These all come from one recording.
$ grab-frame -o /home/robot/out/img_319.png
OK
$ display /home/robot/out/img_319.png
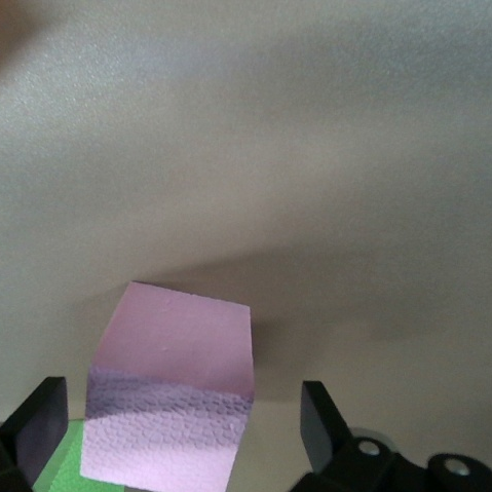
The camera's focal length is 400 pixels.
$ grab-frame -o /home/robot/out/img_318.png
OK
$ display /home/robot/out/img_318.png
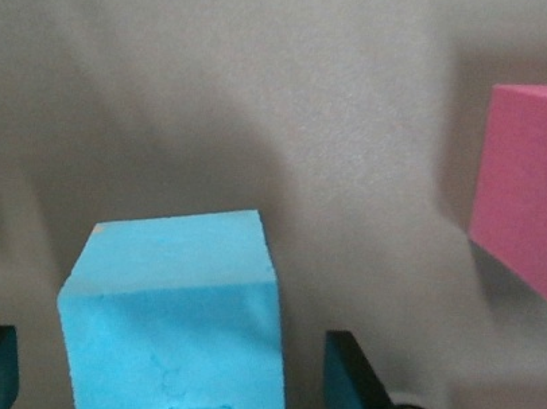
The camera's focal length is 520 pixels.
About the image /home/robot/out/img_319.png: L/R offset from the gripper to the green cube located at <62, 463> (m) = 0.068 to the left
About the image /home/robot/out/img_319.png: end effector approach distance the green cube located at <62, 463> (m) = 0.040
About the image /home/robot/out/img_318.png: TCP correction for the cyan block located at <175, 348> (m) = 0.002 to the right, 0.013 up
